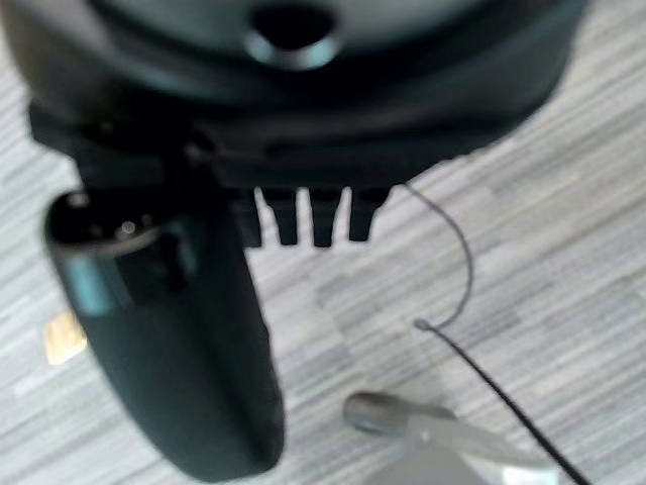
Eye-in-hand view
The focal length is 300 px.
In three-dimensional space, how far apart are point (x=531, y=300) and point (x=325, y=311)?
=> About 39 centimeters apart.
In this picture, how far from the camera is point (x=495, y=290)?
=> Approximately 59 centimeters.
Between point (x=580, y=247) and point (x=518, y=367), how far is it?
=> It's about 26 centimeters.
Could you work out the distance between point (x=545, y=136) and point (x=495, y=290)?
=> I'd say 34 centimeters.
Let me know the depth of point (x=325, y=311).
=> 61 centimeters or so.
Depth to point (x=518, y=367), please.
=> Looks like 57 centimeters.
Could you estimate how far point (x=396, y=267) is from the camera?
=> Approximately 63 centimeters.
